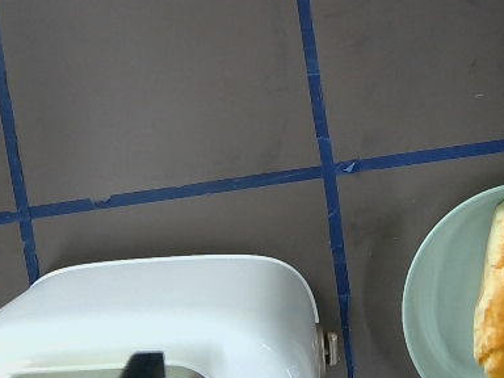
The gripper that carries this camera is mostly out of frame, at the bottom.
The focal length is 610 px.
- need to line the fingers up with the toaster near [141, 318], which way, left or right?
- I'm going with left.
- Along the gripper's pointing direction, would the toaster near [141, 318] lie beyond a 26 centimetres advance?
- no
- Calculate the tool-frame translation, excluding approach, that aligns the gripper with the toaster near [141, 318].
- The gripper should go 10.6 centimetres left and 6.1 centimetres down.
